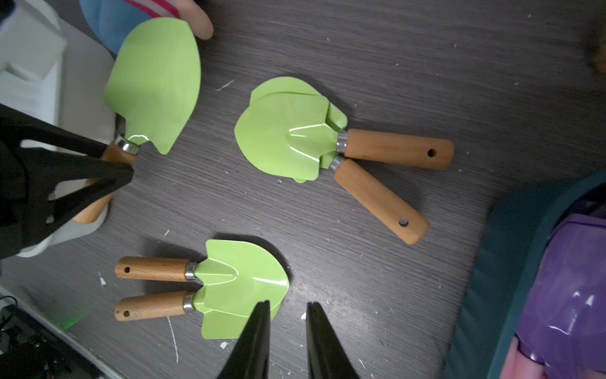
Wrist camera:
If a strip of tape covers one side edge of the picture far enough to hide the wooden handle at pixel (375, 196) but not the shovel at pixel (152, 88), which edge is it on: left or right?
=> Right.
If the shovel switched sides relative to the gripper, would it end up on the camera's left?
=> No.
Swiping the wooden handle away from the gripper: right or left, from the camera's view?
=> Right.
